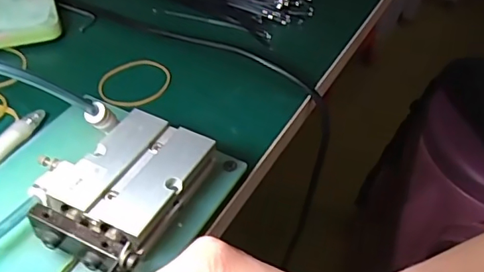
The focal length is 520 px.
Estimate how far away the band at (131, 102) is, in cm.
35.9
